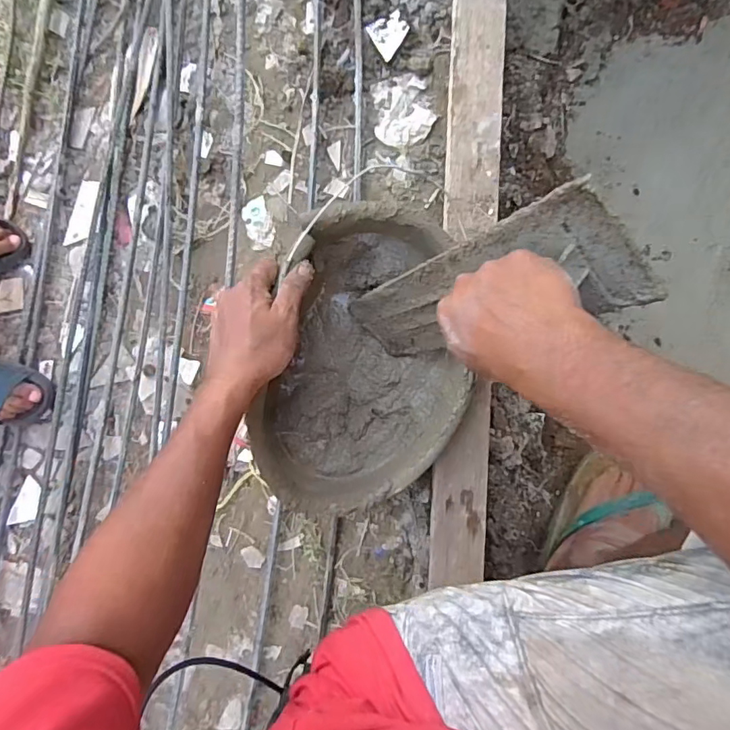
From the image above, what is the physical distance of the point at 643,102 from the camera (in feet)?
2.56

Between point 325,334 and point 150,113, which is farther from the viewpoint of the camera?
point 150,113

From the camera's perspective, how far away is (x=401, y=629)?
0.43 metres

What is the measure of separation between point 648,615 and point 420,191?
0.60 m

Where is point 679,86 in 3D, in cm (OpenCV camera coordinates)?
(48.2, -42.8, 77.3)

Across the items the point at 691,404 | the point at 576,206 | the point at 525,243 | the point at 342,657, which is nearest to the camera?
the point at 691,404

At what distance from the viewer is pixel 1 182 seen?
0.89 metres

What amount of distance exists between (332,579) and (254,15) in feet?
2.91

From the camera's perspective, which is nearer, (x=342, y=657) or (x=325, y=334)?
(x=342, y=657)

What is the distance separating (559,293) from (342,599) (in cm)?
56.0

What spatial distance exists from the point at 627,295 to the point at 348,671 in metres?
0.38

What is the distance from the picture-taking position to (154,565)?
0.38 m

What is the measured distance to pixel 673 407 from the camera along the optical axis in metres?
0.26

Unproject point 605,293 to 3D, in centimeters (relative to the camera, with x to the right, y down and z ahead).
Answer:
(18.7, -5.6, 39.6)

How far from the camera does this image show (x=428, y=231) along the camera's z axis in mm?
527

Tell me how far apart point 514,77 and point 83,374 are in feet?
2.63

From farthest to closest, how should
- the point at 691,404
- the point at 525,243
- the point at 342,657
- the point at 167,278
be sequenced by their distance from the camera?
1. the point at 167,278
2. the point at 342,657
3. the point at 525,243
4. the point at 691,404

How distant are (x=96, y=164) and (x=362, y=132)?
0.47 metres

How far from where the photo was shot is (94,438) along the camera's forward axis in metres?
0.81

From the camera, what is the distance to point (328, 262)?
0.56 m

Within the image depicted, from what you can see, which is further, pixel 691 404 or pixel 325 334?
pixel 325 334

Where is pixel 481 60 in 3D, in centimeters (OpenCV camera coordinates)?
(14.4, -37.7, 61.9)

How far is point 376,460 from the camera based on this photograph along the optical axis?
1.923ft
